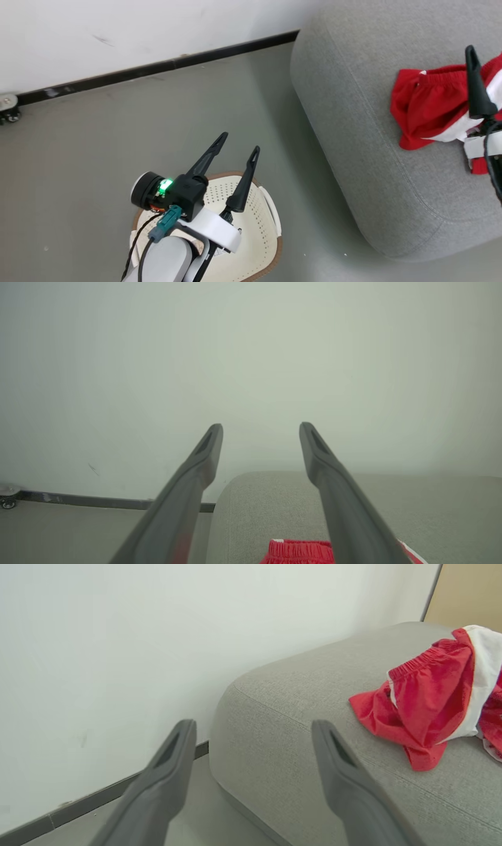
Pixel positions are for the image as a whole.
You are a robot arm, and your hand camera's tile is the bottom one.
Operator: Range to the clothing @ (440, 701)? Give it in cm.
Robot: 35.2 cm.
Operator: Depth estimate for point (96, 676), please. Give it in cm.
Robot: 60.4 cm.
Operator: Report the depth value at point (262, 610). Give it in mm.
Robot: 847 mm.
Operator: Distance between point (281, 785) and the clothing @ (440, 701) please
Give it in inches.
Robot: 11.0 in.
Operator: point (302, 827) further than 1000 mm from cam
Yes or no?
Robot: No.
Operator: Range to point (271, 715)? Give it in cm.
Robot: 51.7 cm.
